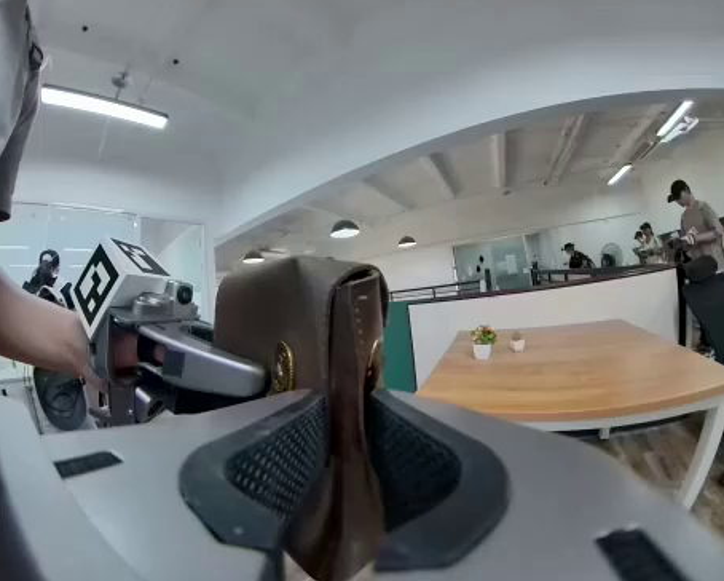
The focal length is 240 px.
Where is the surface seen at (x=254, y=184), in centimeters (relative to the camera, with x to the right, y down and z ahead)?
(-142.0, -138.4, 282.5)

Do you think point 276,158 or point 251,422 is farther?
point 276,158

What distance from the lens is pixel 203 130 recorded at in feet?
8.658

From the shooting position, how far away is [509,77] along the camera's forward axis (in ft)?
4.130

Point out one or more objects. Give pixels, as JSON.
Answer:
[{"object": "table", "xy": [594, 371]}]

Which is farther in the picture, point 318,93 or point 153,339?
point 318,93

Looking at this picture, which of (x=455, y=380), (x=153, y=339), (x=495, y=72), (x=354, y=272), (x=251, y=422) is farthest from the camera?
(x=495, y=72)

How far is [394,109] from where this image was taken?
1.779 metres

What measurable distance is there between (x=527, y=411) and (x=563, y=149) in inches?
237.31

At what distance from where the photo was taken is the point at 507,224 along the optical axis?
618.6 centimetres

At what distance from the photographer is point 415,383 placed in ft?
5.914

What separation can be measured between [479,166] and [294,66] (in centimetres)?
464.1

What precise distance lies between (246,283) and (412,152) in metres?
2.045

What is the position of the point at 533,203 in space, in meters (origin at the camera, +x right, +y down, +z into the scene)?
(4.925, -2.405, 5.796)

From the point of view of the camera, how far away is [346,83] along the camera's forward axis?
6.629 feet

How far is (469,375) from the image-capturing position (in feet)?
2.788

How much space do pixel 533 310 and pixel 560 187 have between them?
6782 mm

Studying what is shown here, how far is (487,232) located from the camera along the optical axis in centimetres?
645.2
